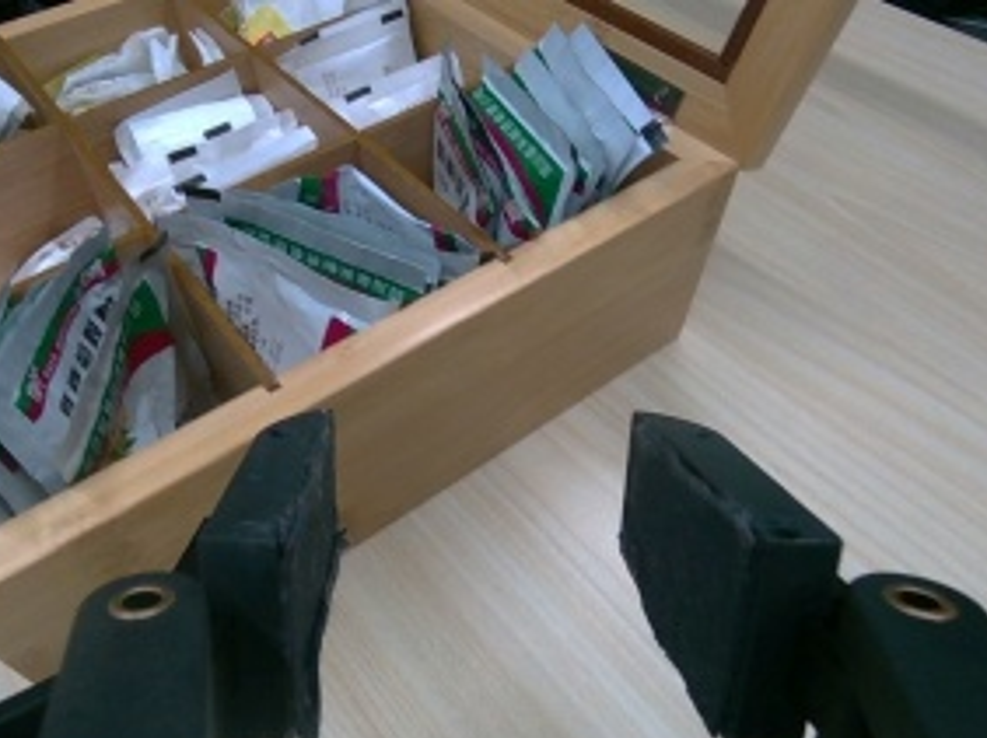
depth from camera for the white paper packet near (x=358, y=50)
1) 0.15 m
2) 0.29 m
2
